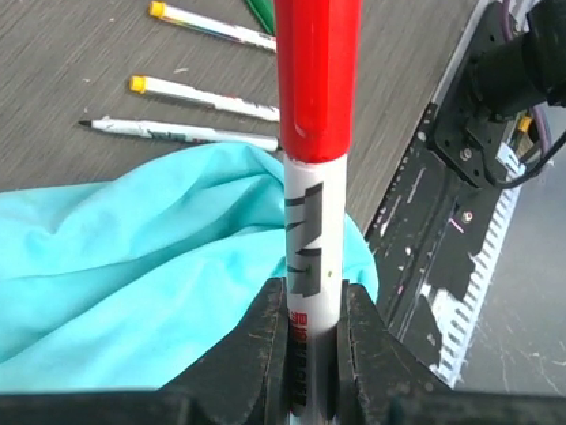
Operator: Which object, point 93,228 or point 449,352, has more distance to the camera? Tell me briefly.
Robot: Point 449,352 is deeper.
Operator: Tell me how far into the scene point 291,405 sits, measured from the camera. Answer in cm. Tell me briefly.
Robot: That's 11.7 cm.
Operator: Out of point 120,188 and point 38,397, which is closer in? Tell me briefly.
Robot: point 38,397
